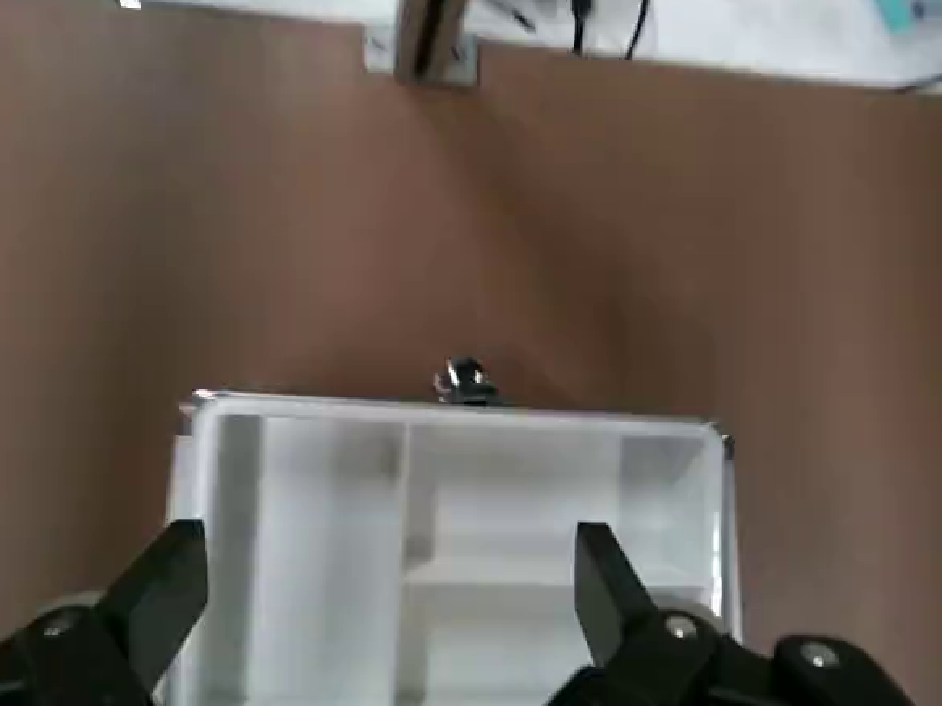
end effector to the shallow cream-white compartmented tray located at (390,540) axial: 0.149 m.
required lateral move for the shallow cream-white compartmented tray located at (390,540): Left.
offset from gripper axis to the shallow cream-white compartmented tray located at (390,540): 0.013 m to the left / 0.075 m down.
